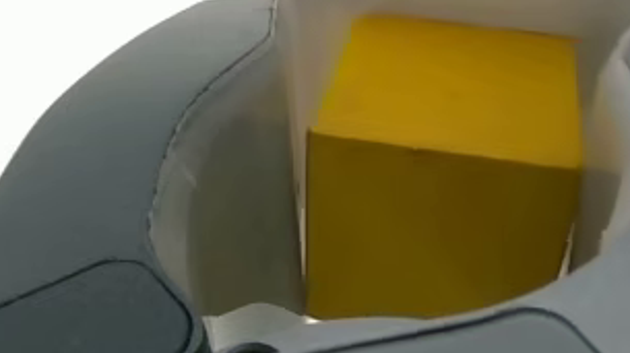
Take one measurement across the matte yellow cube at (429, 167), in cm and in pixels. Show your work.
Real span ≈ 3.9 cm
Opposite edges: (306, 167), (581, 167)
Span in pixels = 581 − 306 = 275 px
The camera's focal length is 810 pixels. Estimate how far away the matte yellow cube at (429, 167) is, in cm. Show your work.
Depth = focal length × real span / span in pixels = 810 × 3.9 / 275 = 11.5 cm
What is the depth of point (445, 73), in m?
0.132
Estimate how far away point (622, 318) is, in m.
0.061
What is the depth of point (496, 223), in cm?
11.6
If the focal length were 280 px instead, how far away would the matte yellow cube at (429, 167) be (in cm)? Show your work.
Depth = focal length × real span / span in pixels = 280 × 3.9 / 275 = 4.0 cm
